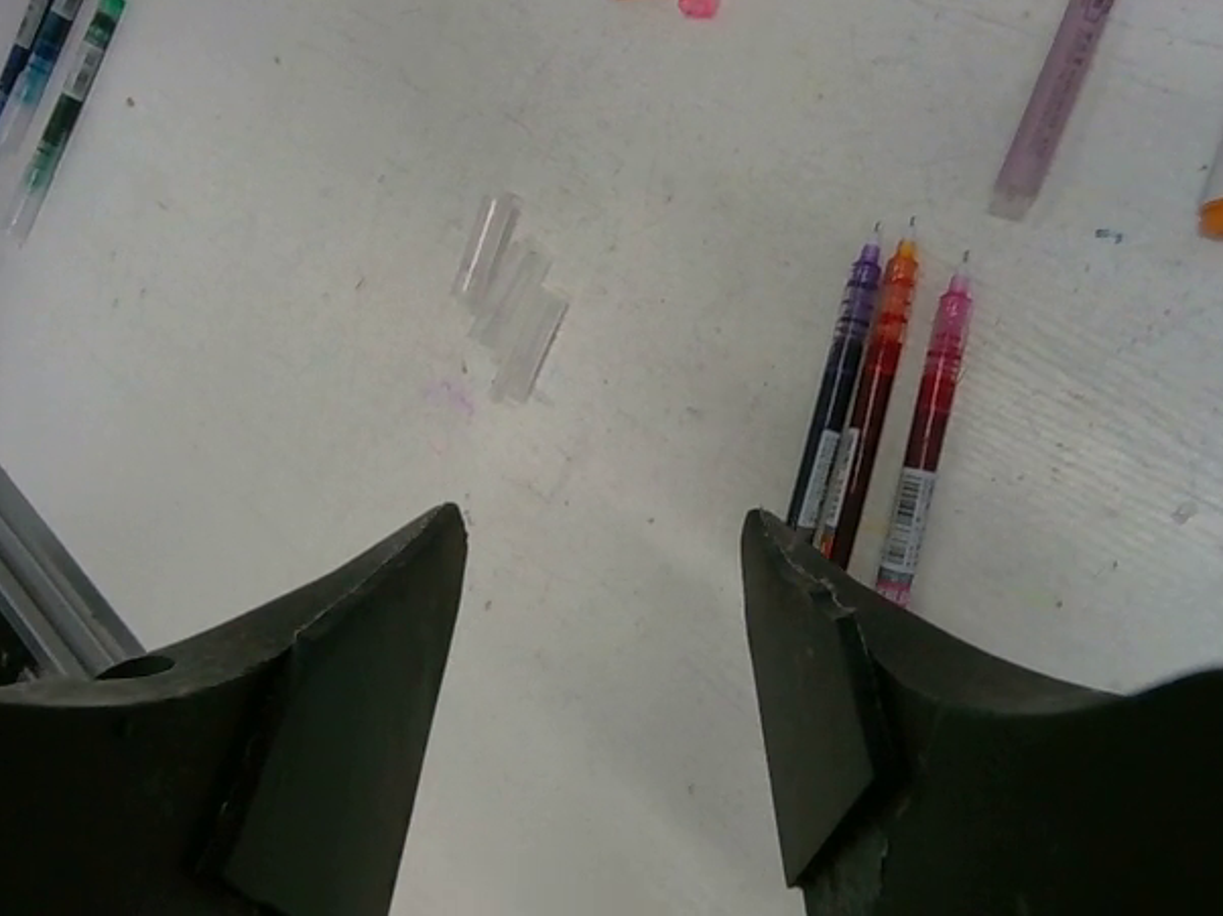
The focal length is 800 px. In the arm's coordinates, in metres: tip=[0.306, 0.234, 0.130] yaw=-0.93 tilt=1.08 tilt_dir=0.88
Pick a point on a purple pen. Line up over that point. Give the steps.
Purple pen: at (1077, 37)
Going straight down, the gripper lands at: (764, 540)
Offset right in the image: about 0.096 m
Offset up in the image: about 0.137 m
Image right, in the arm's axes = (cos(yaw), sin(yaw)) = (cos(-0.93), sin(-0.93)) = (0.598, -0.802)
Image up, in the arm's axes = (-sin(yaw), cos(yaw)) = (0.802, 0.598)
Move = offset right * image right + offset up * image up = 0.096 * (0.598, -0.802) + 0.137 * (0.802, 0.598) = (0.167, 0.005) m
Target = tip + move = (0.306, 0.234) + (0.167, 0.005) = (0.473, 0.239) m
Distance to move = sqrt(0.167^2 + 0.005^2) = 0.167 m
Lined up before the move (within 0.02 m)? 0.167 >= 0.02, so no
